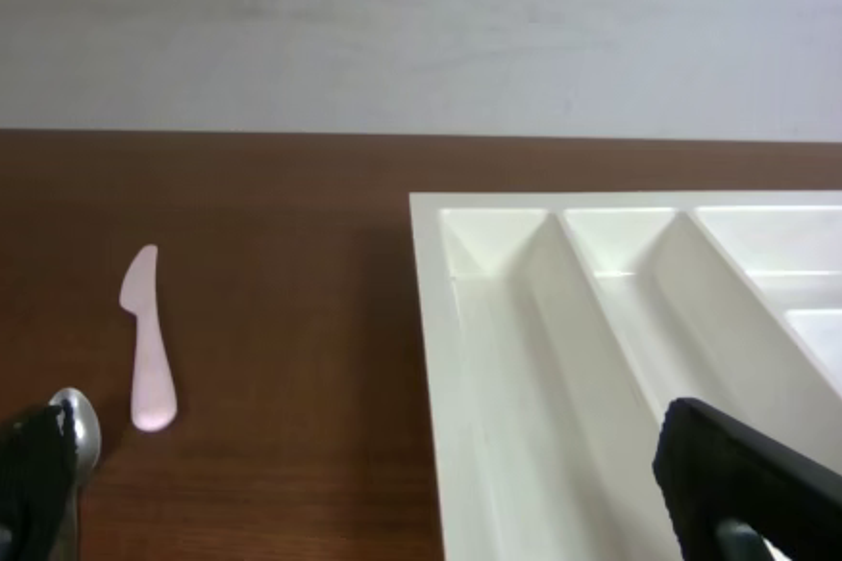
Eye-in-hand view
Compared with the jaws, is the pale plastic utensil @ (156, 408) on the left or the right?
a. right b. left

b.

What forward advance puts the fingertips level with the pale plastic utensil @ (156, 408)?
a. 58 centimetres b. 31 centimetres c. 110 centimetres d. 16 centimetres

d.

